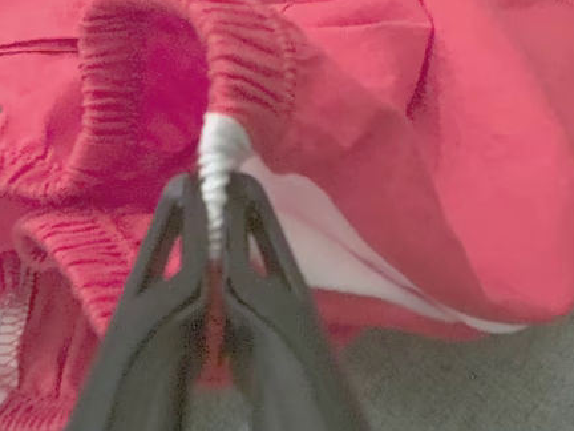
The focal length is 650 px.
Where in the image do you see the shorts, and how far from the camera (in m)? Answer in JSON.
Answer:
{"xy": [424, 60], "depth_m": 0.208}

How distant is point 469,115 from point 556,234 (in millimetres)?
46

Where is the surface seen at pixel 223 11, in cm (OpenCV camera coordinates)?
(-1.1, -3.4, 10.6)

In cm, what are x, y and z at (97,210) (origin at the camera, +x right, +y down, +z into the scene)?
(-4.2, -0.1, 14.2)

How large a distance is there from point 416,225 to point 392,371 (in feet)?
0.200

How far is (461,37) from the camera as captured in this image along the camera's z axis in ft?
0.675

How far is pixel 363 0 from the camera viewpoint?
0.705ft

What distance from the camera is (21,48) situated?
235 mm

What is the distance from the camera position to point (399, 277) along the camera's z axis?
0.137 meters

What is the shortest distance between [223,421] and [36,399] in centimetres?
4.7

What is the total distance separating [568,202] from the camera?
0.165 metres

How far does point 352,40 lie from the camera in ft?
0.618

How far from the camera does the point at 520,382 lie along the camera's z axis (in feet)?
0.603

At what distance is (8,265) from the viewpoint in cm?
16.6
